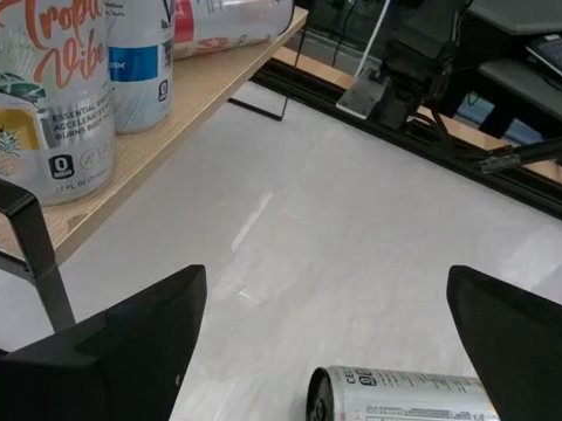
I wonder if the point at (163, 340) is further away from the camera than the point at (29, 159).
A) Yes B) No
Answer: B
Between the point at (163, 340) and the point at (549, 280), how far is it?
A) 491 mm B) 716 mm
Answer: A
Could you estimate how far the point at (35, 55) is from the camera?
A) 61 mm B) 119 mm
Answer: B
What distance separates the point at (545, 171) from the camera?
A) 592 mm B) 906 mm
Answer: A
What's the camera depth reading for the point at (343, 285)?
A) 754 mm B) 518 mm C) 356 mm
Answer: C
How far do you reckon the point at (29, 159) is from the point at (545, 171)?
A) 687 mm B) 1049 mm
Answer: A
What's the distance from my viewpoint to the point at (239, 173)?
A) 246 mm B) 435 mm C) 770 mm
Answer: B
